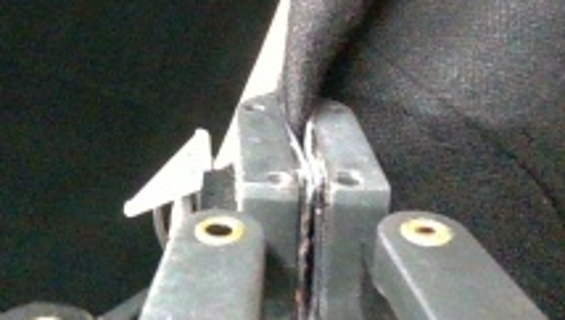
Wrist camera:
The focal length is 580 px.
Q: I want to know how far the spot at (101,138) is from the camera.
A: 1.29 m
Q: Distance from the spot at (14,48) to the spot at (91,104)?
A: 0.20 m
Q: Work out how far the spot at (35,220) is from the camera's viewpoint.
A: 1.29 m
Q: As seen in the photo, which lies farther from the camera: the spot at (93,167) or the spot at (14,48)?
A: The spot at (93,167)
